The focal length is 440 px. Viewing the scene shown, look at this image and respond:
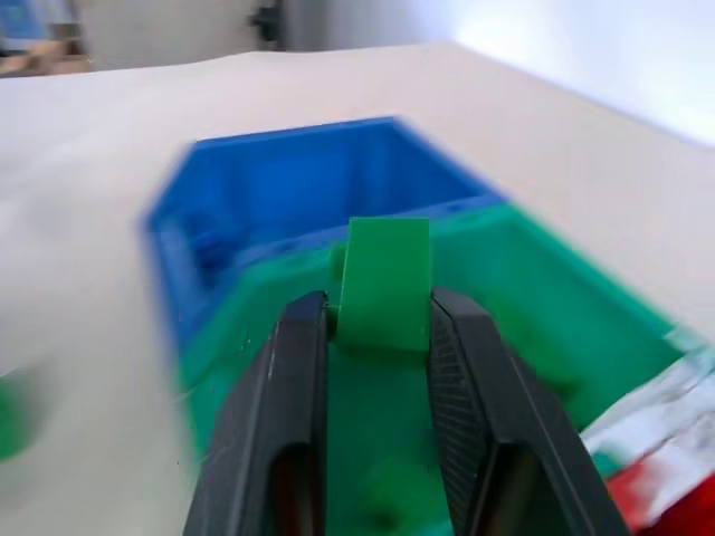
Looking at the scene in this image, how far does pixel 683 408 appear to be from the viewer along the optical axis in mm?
139

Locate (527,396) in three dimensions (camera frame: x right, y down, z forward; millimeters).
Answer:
(24, 18, 61)

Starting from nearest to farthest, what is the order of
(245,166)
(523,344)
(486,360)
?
(486,360), (523,344), (245,166)

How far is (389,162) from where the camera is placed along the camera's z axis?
1.015ft

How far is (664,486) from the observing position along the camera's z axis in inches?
4.87

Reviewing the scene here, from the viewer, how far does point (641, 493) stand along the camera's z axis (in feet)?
0.40

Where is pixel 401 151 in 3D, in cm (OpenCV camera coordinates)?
(3.3, -7.7, 29.5)

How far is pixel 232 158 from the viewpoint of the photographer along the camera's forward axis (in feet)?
0.86

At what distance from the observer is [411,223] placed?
0.333 ft

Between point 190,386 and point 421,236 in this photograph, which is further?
point 190,386

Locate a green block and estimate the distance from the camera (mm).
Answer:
(382, 286), 93 mm

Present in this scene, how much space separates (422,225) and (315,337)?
4.3 cm

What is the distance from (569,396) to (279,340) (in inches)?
6.85

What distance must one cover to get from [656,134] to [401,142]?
390 mm

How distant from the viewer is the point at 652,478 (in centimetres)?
12.3

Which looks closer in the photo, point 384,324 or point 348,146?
point 384,324

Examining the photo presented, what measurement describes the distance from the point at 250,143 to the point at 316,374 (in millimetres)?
227

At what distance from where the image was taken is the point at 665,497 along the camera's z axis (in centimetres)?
12.3
